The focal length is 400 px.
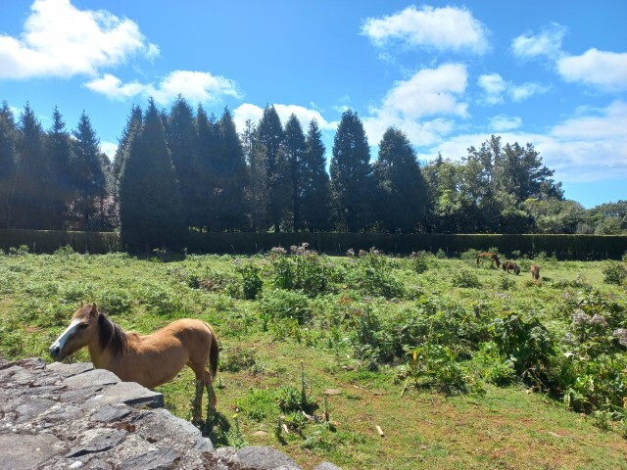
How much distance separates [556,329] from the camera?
25.8 feet

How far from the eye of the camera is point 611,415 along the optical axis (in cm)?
506

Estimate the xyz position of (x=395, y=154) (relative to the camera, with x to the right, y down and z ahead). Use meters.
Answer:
(8.42, -8.32, 40.78)

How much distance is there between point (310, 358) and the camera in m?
7.21

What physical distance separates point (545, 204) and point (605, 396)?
50.4 metres

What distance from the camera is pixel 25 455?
2451 mm

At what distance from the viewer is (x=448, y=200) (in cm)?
4266

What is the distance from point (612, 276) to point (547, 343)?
1398 centimetres

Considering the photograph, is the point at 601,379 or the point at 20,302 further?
the point at 20,302

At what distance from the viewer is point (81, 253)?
28.9 m

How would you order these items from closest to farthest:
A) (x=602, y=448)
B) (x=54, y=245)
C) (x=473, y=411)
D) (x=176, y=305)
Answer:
(x=602, y=448) → (x=473, y=411) → (x=176, y=305) → (x=54, y=245)

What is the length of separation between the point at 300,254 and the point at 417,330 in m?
6.38

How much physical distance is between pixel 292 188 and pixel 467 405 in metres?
34.8

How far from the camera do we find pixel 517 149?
207 feet

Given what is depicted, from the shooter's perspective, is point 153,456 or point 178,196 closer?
point 153,456

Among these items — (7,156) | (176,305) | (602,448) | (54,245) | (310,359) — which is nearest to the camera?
(602,448)

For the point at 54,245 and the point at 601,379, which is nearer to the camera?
the point at 601,379

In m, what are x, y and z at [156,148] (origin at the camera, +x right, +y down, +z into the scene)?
(-11.99, -6.61, 30.22)

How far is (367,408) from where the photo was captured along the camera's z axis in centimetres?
539

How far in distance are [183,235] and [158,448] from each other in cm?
2987

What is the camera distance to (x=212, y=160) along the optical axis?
36594 mm

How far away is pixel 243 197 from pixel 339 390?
32089mm

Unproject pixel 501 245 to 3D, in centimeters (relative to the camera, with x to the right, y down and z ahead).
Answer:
(1576, 86, 3328)
